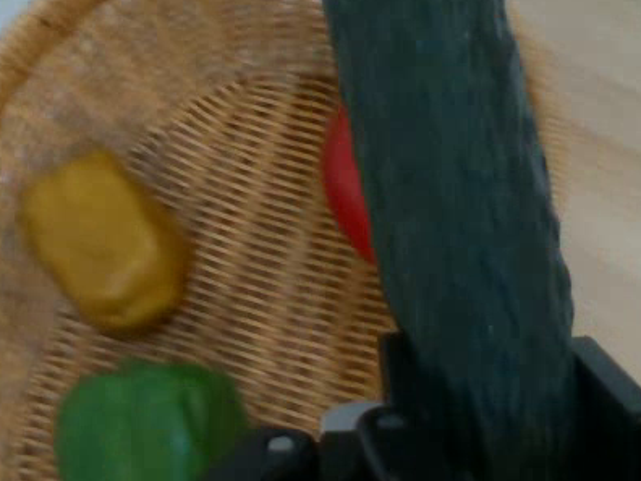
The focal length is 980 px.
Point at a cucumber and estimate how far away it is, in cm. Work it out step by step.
Location: (476, 282)
Edge pixels: (368, 202), (544, 164)
Size in pixels = sqrt((544 - 368)^2 + (202 - 164)^2) = 180 px
True size ≈ 3.0 cm
Distance = focal length * true size / size in pixels = 980 * 3.0 / 180 = 16.3 cm
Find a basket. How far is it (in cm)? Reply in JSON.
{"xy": [177, 52], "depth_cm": 47.1}
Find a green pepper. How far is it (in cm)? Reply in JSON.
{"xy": [141, 428], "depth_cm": 36.6}
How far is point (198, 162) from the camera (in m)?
0.468
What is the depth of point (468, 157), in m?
0.160
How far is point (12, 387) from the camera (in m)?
0.446
